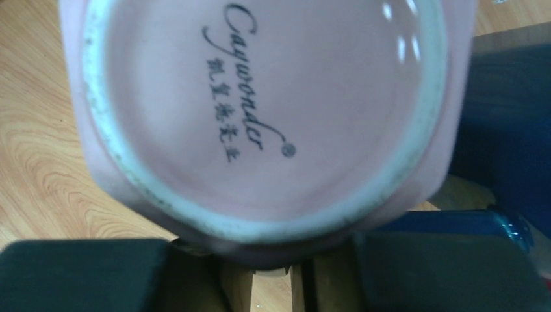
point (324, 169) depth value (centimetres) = 5.5
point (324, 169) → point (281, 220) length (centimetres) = 1.3
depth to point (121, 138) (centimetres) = 4.9
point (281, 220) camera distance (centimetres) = 5.6
